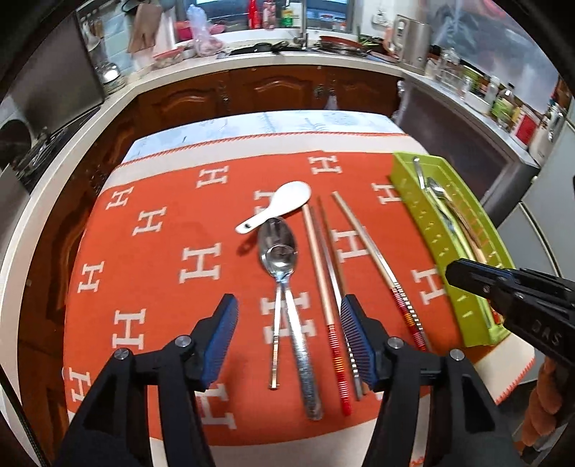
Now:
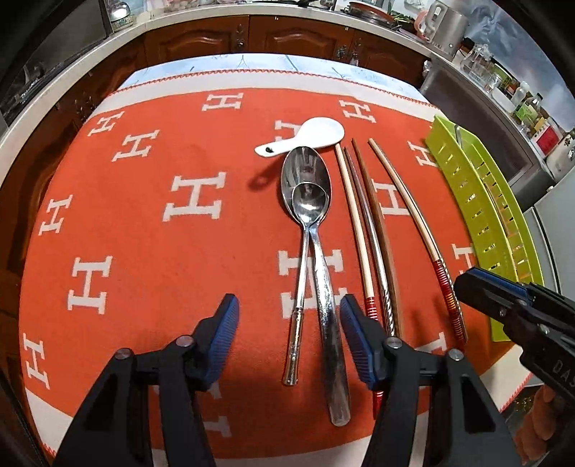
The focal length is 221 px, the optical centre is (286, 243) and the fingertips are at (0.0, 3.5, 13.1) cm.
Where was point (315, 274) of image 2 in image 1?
[287, 312]
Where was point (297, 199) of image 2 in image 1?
[271, 260]
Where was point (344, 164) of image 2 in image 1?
[309, 222]
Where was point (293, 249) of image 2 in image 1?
[271, 296]
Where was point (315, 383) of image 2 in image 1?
[292, 389]
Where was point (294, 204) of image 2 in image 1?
[269, 264]
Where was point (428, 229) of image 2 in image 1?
[386, 263]
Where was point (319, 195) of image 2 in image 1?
[287, 254]
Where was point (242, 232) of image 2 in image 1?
[235, 287]
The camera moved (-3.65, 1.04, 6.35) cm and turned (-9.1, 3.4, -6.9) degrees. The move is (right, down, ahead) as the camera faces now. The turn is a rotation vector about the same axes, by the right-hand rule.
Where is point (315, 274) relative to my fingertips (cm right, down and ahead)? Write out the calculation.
Same point in image 1: (287, 312)
Lens distortion: small
With the camera's turn undone = (287, 312) rotated by (9.1, -3.4, 6.9) degrees = (268, 274)
Parallax in x = 268 - 315 = -47 px
Pixels from centre = 268 - 286 = -18 px
Depth = (focal length × move right - pixels from centre × move ahead) / parallax = (221 × (-3.65) - (-18) × 6.35) / (-47) = (-806.65 - (-114.3)) / (-47) = -692.35 / (-47) = 14.7 cm
Right of the camera = (x - centre x) × depth / focal length = (315 - 286) × 14.7 / 221 = 1.9 cm
Down from the camera = (y - centre y) × depth / focal length = (274 - 243) × 14.7 / 221 = 2.1 cm
Offset = (right, down, depth) - fingertips = (1.9, 2.1, 14.7) - (0.0, 3.5, 13.1) = (1.9, -1.4, 1.6) cm
Between the fingers? no
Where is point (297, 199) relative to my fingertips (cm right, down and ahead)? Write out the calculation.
Same point in image 1: (271, 260)
Lens distortion: small
With the camera's turn undone = (271, 260) rotated by (9.1, -3.4, 6.9) degrees = (258, 222)
Parallax in x = 258 - 297 = -39 px
Pixels from centre = 258 - 286 = -28 px
Depth = (focal length × move right - pixels from centre × move ahead) / parallax = (221 × (-3.65) - (-28) × 6.35) / (-39) = (-806.65 - (-177.8)) / (-39) = -628.85 / (-39) = 16.1 cm
Right of the camera = (x - centre x) × depth / focal length = (297 - 286) × 16.1 / 221 = 0.8 cm
Down from the camera = (y - centre y) × depth / focal length = (199 - 243) × 16.1 / 221 = -3.2 cm
Offset = (right, down, depth) - fingertips = (0.8, -3.2, 16.1) - (0.0, 3.5, 13.1) = (0.8, -6.7, 3.0) cm
Between the fingers? no
